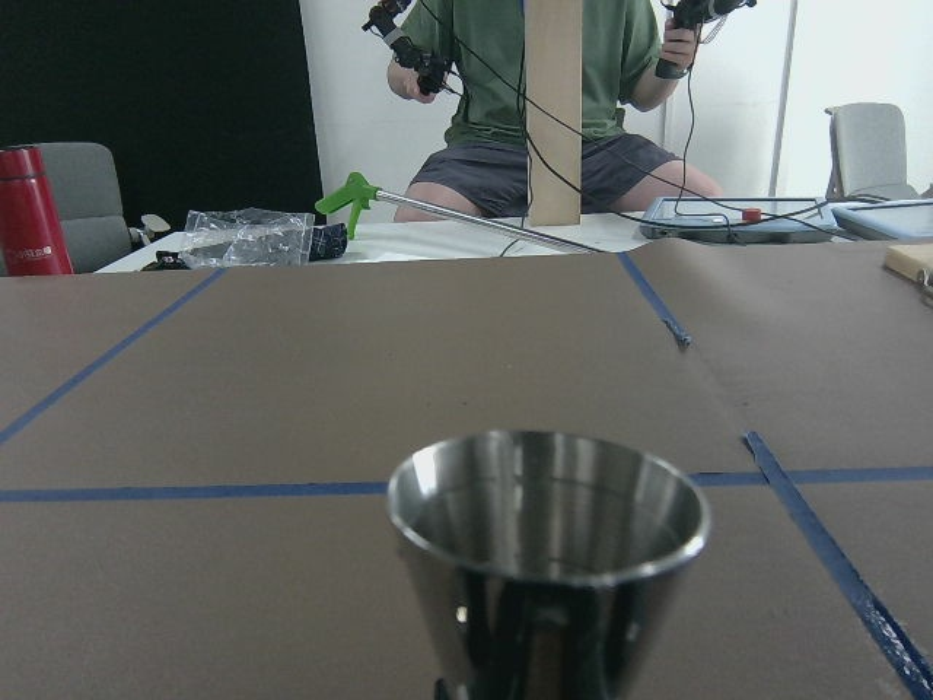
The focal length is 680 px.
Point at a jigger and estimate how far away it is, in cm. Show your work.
Pixel: (548, 543)
Opposite edges: (407, 565), (684, 565)
Apparent size = 684 - 407 = 277 px
True size: about 7.4 cm
Distance = focal length * true size / apparent size = 680 * 7.4 / 277 = 18.2 cm
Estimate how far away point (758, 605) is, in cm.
23.5
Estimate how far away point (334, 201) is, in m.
1.244
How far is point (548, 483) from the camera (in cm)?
20.4
